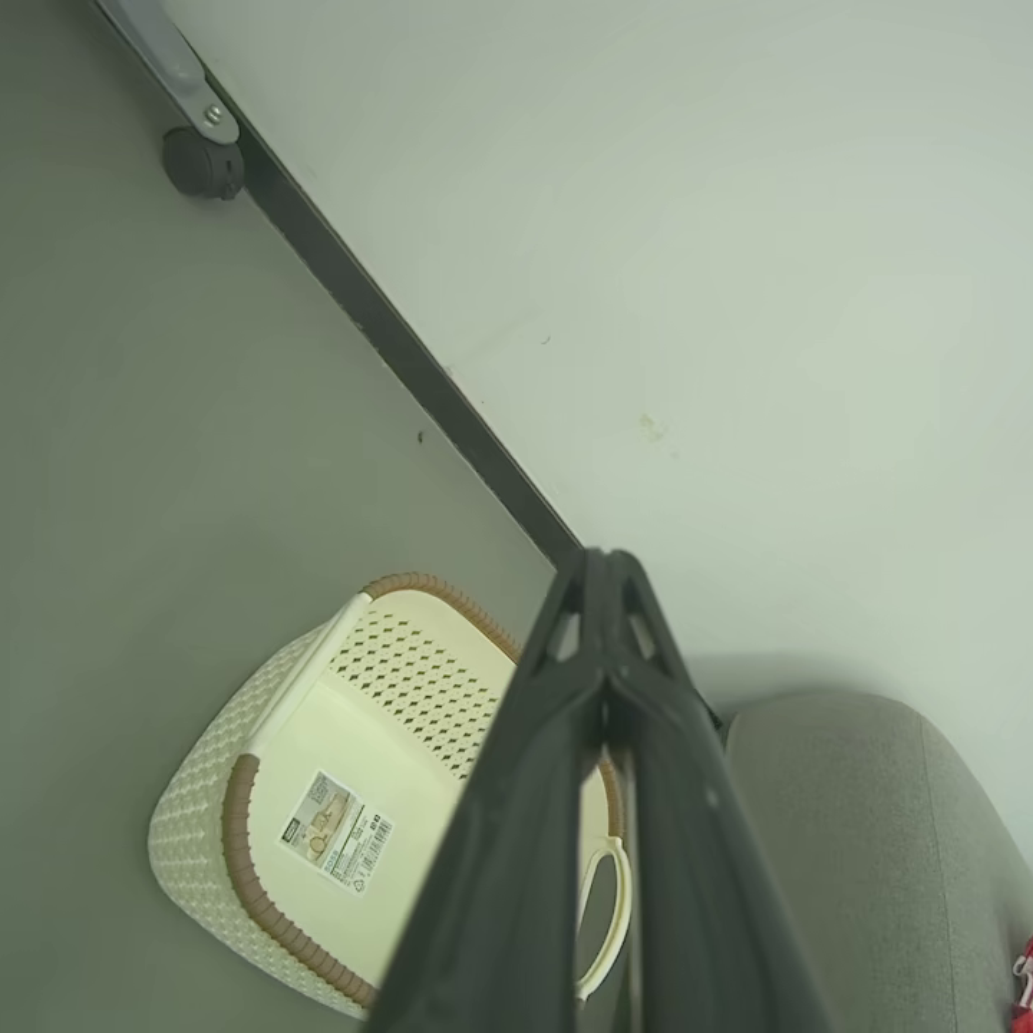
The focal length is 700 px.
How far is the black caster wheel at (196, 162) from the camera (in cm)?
57.0
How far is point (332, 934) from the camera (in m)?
0.50
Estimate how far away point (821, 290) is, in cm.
59.5
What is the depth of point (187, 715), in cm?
47.0
